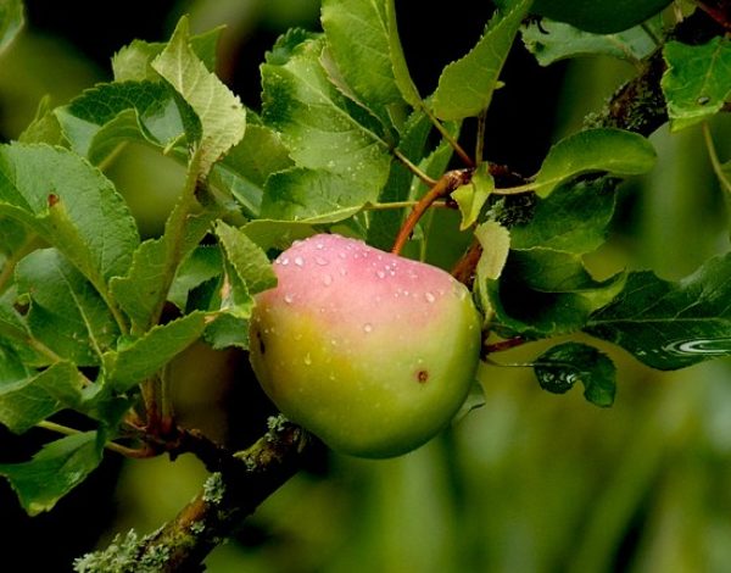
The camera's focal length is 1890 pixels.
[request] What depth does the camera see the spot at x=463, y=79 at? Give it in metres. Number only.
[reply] 0.516
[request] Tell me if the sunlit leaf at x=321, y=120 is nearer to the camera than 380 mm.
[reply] Nope
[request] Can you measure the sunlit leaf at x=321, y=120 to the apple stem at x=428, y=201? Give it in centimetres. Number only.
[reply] 4.3
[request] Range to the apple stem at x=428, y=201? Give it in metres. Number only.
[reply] 0.546
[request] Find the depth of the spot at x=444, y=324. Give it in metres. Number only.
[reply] 0.524
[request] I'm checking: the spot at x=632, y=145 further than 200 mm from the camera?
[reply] Yep
